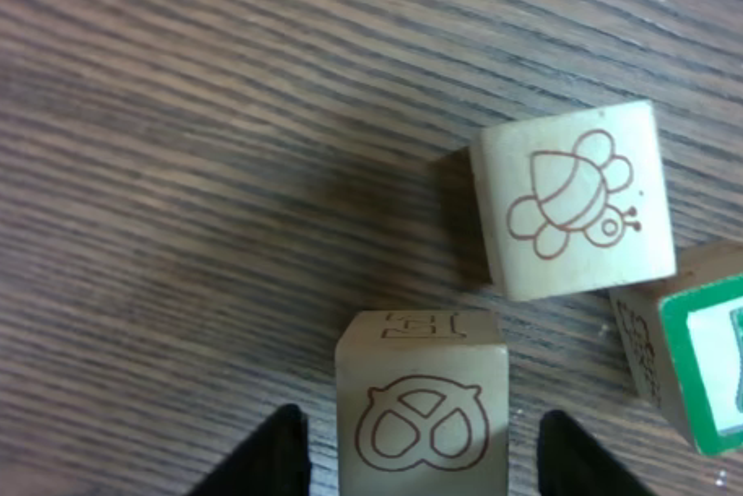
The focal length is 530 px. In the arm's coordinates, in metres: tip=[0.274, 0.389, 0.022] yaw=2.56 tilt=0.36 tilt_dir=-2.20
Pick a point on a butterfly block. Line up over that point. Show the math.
Butterfly block: at (420, 358)
Going straight down, the gripper lands at: (434, 435)
Gap right in the image ≈ -0.002 m
Gap up in the image ≈ 0.016 m
Image right, in the arm's axes = (cos(yaw), sin(yaw)) = (cos(2.56), sin(2.56)) = (-0.836, 0.549)
Image up, in the arm's axes = (-sin(yaw), cos(yaw)) = (-0.549, -0.836)
Move = gap right × image right + gap up × image up = -0.002 × (-0.836, 0.549) + 0.016 × (-0.549, -0.836) = (-0.007, -0.014) m
Goal = tip + move = (0.274, 0.389) + (-0.007, -0.014) = (0.267, 0.375) m
Distance to move = √((-0.007)² + (-0.014)²) = 0.016 m
Lined up already (within 0.02 m)? 0.016 < 0.02, so yes
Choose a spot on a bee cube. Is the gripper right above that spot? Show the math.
Bee cube: at (573, 200)
Going straight down, the gripper lands at: (434, 435)
Gap right in the image ≈ 0.022 m
Gap up in the image ≈ 0.042 m
Image right, in the arm's axes = (cos(yaw), sin(yaw)) = (cos(2.56), sin(2.56)) = (-0.836, 0.549)
Image up, in the arm's axes = (-sin(yaw), cos(yaw)) = (-0.549, -0.836)
Move = gap right × image right + gap up × image up = 0.022 × (-0.836, 0.549) + 0.042 × (-0.549, -0.836) = (-0.041, -0.023) m
Goal = tip + move = (0.274, 0.389) + (-0.041, -0.023) = (0.233, 0.366) m
Distance to move = √((-0.041)² + (-0.023)²) = 0.047 m
Lined up (within 0.02 m)? 0.047 ≥ 0.02, so no
